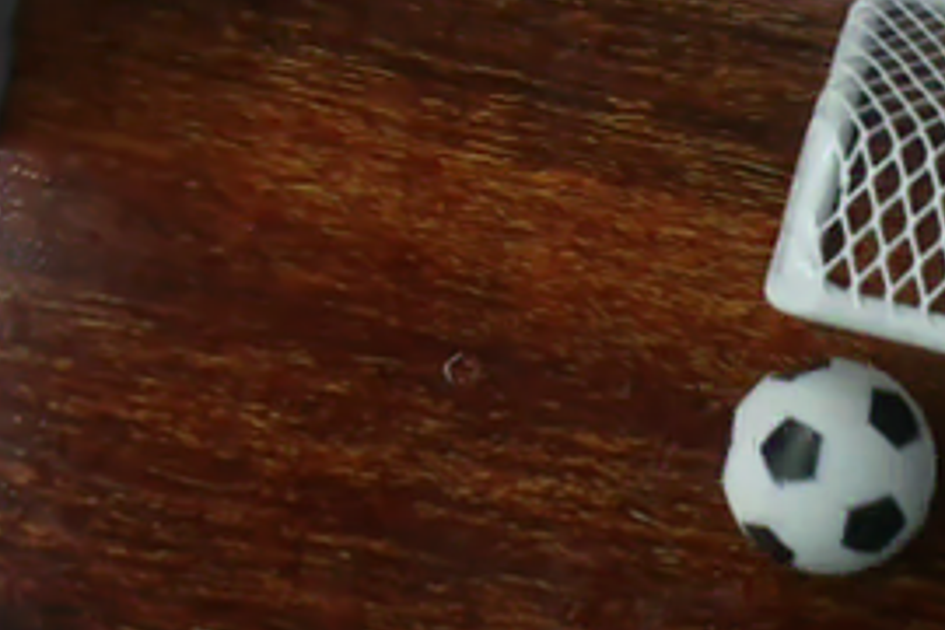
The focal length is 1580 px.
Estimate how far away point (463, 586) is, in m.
0.29
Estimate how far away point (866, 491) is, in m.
0.25
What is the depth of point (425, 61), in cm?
29.1
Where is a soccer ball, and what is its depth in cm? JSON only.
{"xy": [827, 467], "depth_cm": 24.7}
